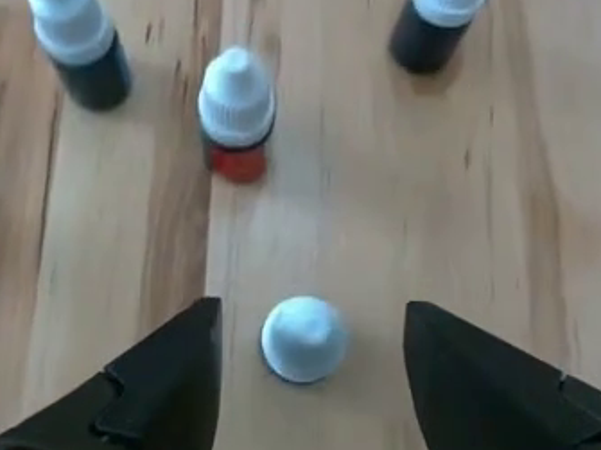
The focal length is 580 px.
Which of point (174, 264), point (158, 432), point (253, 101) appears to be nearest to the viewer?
point (158, 432)

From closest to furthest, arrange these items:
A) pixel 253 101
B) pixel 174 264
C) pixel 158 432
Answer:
pixel 158 432, pixel 253 101, pixel 174 264

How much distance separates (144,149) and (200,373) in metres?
0.10

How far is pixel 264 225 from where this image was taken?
16.1cm

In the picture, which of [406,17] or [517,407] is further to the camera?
[406,17]

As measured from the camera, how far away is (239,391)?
148mm

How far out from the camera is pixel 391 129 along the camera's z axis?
0.17 m

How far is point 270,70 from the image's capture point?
0.17 metres

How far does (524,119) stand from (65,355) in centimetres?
14.7

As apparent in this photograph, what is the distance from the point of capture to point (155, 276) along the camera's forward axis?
0.15 metres

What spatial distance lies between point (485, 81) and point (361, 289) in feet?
0.25

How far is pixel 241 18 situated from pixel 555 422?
5.88 inches

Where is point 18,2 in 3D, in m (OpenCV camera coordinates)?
(-0.086, -0.068, 0.173)

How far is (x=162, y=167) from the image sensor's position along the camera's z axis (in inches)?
6.40

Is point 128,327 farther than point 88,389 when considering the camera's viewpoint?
Yes

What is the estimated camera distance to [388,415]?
150mm

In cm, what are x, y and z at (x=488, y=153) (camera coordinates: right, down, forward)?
(5.5, -2.1, 17.3)

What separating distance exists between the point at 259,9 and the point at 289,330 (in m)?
0.11

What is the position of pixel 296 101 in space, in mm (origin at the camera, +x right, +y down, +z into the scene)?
(-1, -37, 172)

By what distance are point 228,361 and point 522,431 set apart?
0.09 meters

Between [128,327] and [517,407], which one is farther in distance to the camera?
[128,327]

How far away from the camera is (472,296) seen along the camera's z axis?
0.16 m

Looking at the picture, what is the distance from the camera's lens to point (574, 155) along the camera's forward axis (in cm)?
17.5
